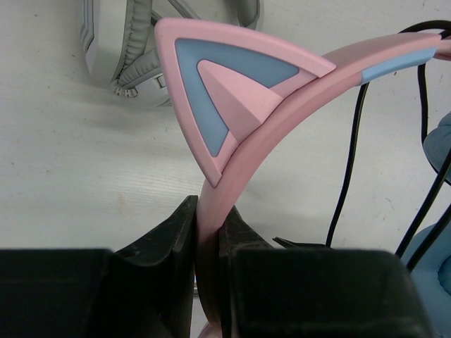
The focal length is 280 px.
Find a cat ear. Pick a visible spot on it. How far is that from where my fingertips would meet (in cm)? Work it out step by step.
Where the fingertips would meet: at (210, 202), depth ≈ 14.9 cm
Cat ear: at (229, 74), depth ≈ 8.1 cm
Forward = object depth − fingertip depth = 8.1 − 14.9 = -6.8 cm
Right of the fingertips ≈ 0.8 cm
Down from the fingertips ≈ -4.5 cm
Straight-line distance = √(forward² + right² + down²) = √((-6.8)² + 0.8² + (-4.5)²) = 8.2 cm
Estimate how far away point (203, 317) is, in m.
0.424
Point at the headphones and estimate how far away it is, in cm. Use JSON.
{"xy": [115, 24], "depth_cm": 22.3}
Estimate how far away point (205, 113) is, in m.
0.086
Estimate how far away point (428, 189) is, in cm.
53.4
